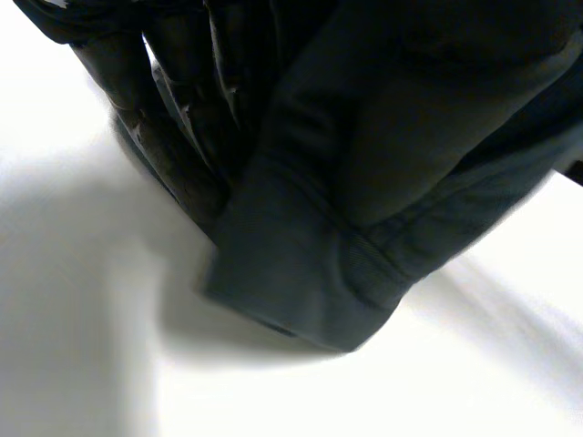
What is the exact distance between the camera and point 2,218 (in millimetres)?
200

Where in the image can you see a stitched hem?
(301, 291)
